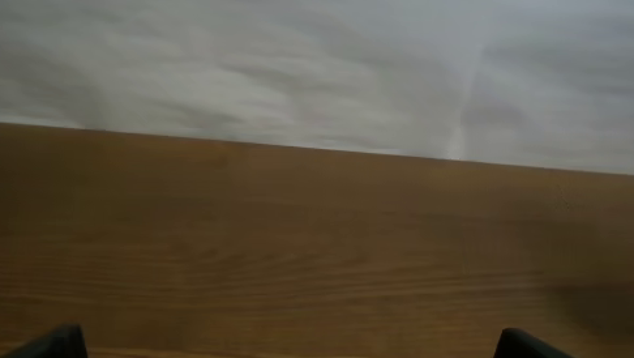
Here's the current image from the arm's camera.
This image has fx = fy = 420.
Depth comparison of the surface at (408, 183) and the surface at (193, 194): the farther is the surface at (408, 183).
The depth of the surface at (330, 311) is 34.8 centimeters.
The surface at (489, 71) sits 62.3 centimeters from the camera.
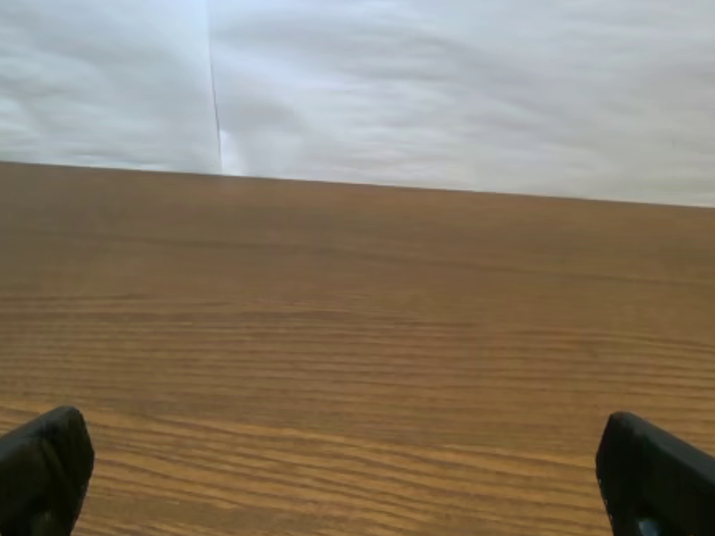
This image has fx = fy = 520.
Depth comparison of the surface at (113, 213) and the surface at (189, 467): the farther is the surface at (113, 213).
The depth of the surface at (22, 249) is 48.3 centimeters.
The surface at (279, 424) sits 31.5 centimeters from the camera.
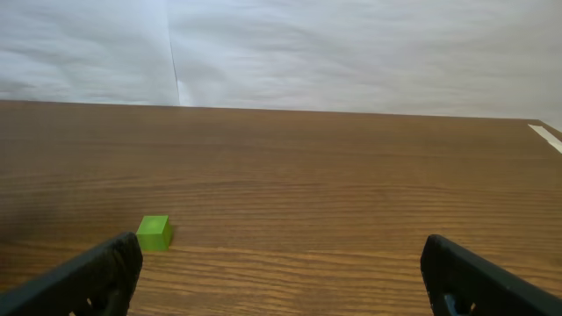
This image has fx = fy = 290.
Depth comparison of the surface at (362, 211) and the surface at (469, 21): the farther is the surface at (469, 21).
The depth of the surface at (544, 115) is 62.8 centimeters.
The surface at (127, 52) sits 58.1 centimeters from the camera.
